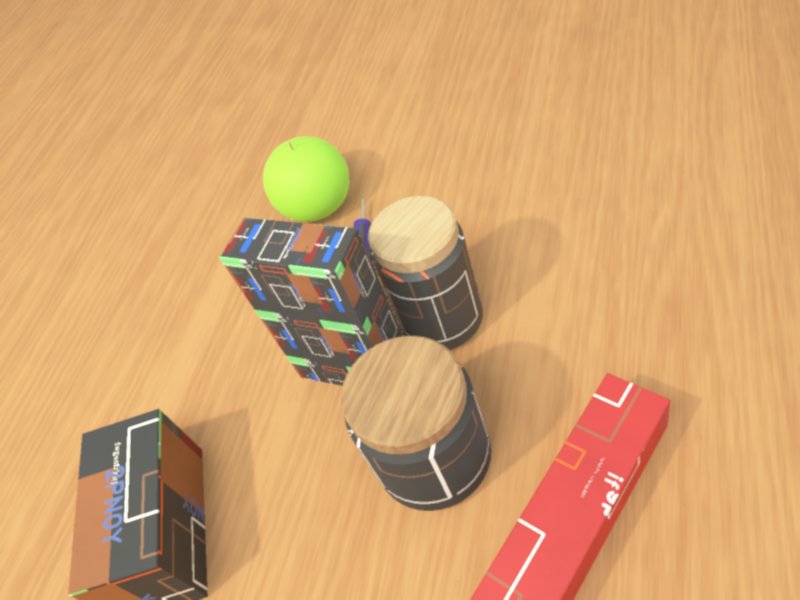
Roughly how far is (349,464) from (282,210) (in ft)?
0.88

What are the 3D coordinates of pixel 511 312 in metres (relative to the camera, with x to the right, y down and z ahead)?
(0.093, 0.010, 0.597)

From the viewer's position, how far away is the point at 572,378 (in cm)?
54.6

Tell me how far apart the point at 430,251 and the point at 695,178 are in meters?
0.29

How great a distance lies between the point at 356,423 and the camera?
1.462 ft

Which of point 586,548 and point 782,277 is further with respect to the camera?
point 782,277

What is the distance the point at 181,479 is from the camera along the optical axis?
0.53 metres

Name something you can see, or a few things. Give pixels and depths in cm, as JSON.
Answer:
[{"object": "box", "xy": [139, 513], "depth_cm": 48.2}]

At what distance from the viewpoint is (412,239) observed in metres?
0.51

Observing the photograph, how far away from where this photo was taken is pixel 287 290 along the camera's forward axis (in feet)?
1.61

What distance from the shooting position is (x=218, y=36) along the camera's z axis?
100.2 cm

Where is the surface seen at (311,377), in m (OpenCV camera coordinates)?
(-0.075, 0.065, 0.600)

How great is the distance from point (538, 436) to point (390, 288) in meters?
0.15

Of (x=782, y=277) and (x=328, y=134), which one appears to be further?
(x=328, y=134)

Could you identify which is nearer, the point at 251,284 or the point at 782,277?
the point at 251,284

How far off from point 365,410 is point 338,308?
0.08m

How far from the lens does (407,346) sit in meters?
0.47

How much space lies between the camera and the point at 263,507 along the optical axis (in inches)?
21.42
